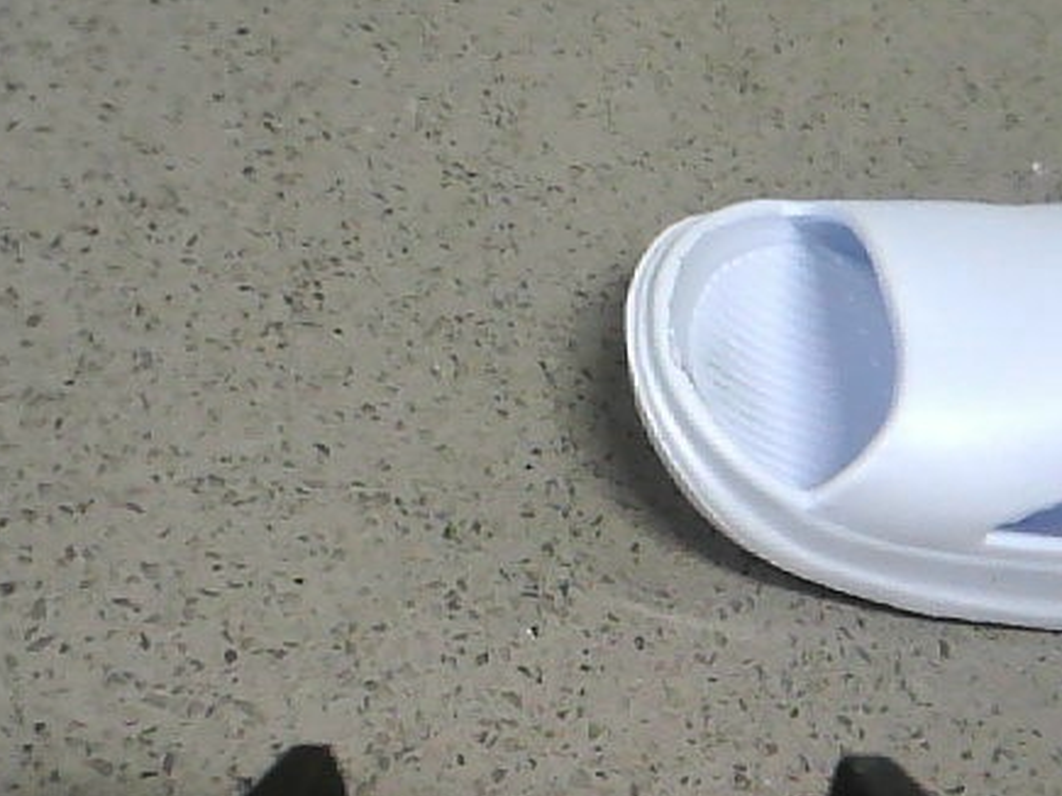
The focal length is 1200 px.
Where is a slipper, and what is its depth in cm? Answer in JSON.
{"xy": [994, 413], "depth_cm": 22.7}
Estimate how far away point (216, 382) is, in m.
0.227
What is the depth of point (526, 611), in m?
0.225
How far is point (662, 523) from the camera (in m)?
0.245
